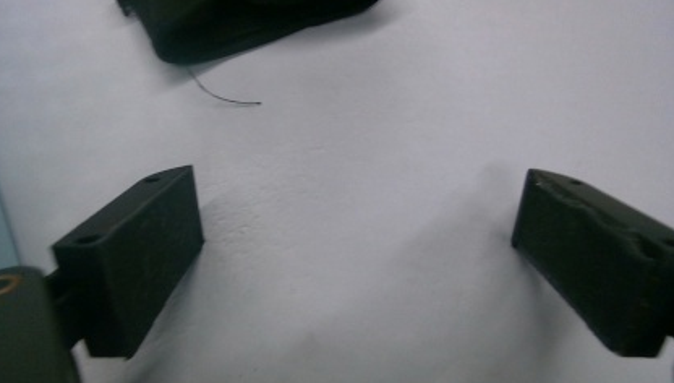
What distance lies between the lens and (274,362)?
0.280 feet

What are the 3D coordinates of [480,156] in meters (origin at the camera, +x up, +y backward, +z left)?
(0.011, -0.111, -0.045)

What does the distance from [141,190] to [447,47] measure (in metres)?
0.113

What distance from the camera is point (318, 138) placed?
0.112m

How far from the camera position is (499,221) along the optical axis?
0.103 m

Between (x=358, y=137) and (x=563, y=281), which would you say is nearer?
(x=563, y=281)

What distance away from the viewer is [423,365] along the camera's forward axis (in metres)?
0.086

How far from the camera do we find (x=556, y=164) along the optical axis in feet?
0.365

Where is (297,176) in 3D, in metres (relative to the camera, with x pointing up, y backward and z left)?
(0.005, -0.107, 0.012)

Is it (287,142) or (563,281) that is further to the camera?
(287,142)

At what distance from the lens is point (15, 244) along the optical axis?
0.096 meters

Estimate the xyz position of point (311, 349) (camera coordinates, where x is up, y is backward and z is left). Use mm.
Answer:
(-39, -87, 6)

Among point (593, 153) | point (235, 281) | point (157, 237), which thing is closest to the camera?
point (157, 237)

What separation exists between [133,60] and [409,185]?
105mm

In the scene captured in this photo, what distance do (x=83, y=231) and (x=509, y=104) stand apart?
0.125m

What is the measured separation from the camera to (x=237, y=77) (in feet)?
0.397

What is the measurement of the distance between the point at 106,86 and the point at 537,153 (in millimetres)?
144

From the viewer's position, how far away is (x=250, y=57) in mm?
125

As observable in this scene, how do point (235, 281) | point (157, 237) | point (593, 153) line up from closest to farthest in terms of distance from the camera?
point (157, 237), point (235, 281), point (593, 153)

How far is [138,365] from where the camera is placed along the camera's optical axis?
8.4 cm

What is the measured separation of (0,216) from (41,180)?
13mm

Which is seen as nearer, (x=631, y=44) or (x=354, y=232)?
(x=354, y=232)

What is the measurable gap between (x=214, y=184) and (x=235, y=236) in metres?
0.018
